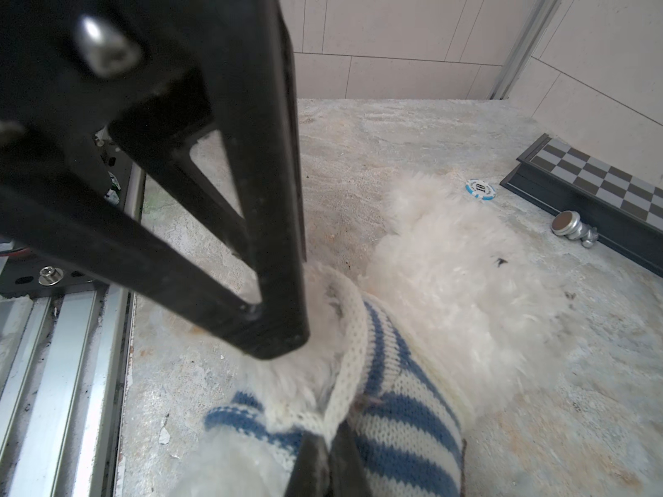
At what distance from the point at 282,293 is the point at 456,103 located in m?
0.661

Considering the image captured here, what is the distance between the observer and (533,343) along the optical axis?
0.422ft

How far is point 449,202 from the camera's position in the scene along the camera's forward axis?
0.179m

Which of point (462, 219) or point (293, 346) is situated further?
point (462, 219)

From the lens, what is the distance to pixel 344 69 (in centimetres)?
57.0

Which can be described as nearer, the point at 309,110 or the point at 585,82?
the point at 309,110

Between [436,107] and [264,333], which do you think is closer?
[264,333]

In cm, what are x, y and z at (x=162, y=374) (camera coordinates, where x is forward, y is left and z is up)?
(18.8, 11.9, -8.3)

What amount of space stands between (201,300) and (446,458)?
0.331ft

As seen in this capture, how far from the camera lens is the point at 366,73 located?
58.8 cm

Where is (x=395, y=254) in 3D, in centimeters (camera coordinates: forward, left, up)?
(16.7, -3.7, -0.4)

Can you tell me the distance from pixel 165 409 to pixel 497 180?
18.58 inches

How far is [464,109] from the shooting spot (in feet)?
1.916

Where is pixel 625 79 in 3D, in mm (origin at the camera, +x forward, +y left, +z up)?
(506, -486, 261)

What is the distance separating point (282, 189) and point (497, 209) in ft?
1.304

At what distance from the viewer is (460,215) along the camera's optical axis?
0.572 feet

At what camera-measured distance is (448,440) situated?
10.4 centimetres

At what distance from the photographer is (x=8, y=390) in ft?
0.537

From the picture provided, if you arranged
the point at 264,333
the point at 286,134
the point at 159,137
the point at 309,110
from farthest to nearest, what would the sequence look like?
the point at 309,110 → the point at 159,137 → the point at 264,333 → the point at 286,134

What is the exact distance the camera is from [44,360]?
0.182 metres

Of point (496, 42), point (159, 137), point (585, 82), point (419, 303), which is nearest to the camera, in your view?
point (159, 137)

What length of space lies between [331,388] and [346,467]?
23 mm

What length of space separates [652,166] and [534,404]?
50.1cm
